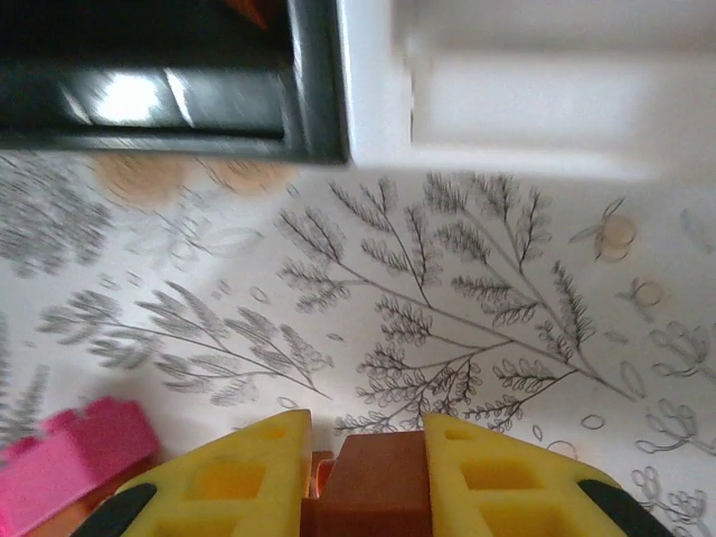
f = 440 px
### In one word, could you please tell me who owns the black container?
Unknown

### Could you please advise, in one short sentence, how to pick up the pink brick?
Please grip it gently but firmly by its two opposite sides.

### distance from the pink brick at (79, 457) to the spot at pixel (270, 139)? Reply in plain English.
It comes to 10.3 cm.

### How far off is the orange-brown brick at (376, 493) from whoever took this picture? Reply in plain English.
I'd say 7.3 cm.

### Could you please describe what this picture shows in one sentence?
A yellow gripper holds a reddish-brown block above a white surface printed with leafy branches, with a pink toy brick at the lower left and parts of a black container and a white container at the top.

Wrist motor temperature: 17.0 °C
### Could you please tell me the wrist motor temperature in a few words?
It is 17.0 °C.

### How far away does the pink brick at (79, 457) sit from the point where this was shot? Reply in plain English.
12.1 cm.

